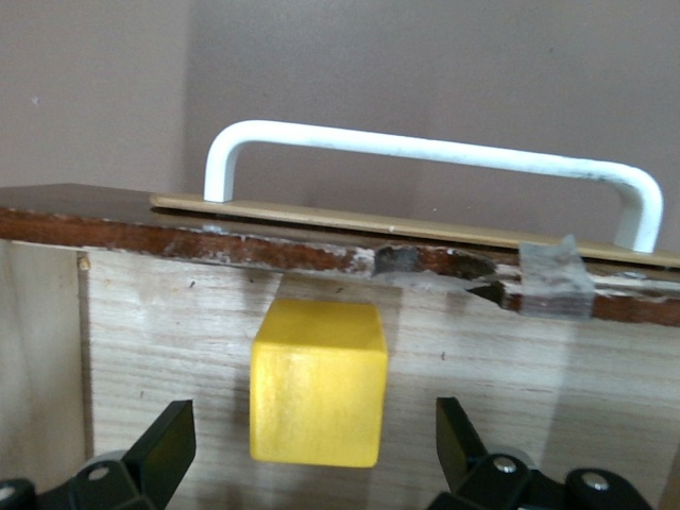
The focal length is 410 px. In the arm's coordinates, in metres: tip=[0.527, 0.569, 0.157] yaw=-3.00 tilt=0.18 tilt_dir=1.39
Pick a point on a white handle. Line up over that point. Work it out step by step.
White handle: at (425, 155)
Spot straight below the gripper: (315, 406)
Offset right in the image: about 0.040 m
Offset up in the image: about 0.096 m
Image right, in the arm's axes = (cos(yaw), sin(yaw)) = (cos(-3.00), sin(-3.00)) = (-0.990, -0.141)
Image up, in the arm's axes = (-sin(yaw), cos(yaw)) = (0.141, -0.990)
Move = offset right * image right + offset up * image up = 0.040 * (-0.990, -0.141) + 0.096 * (0.141, -0.990) = (-0.026, -0.101) m
New position = tip + move = (0.527, 0.569) + (-0.026, -0.101) = (0.501, 0.468) m
Length of the move = sqrt((-0.026)^2 + (-0.101)^2) = 0.104 m
Lined up to begin with (within 0.02 m)? 0.104 >= 0.02, so no
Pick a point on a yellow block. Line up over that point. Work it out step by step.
Yellow block: at (317, 383)
Spot straight below the gripper: (315, 406)
Offset right in the image: about 0.003 m
Offset up in the image: about 0.023 m
Image right, in the arm's axes = (cos(yaw), sin(yaw)) = (cos(-3.00), sin(-3.00)) = (-0.990, -0.141)
Image up, in the arm's axes = (-sin(yaw), cos(yaw)) = (0.141, -0.990)
Move = offset right * image right + offset up * image up = 0.003 * (-0.990, -0.141) + 0.023 * (0.141, -0.990) = (0.000, -0.023) m
New position = tip + move = (0.527, 0.569) + (0.000, -0.023) = (0.527, 0.546) m
Length of the move = sqrt(0.000^2 + (-0.023)^2) = 0.023 m
Lined up to begin with (within 0.02 m)? 0.023 >= 0.02, so no
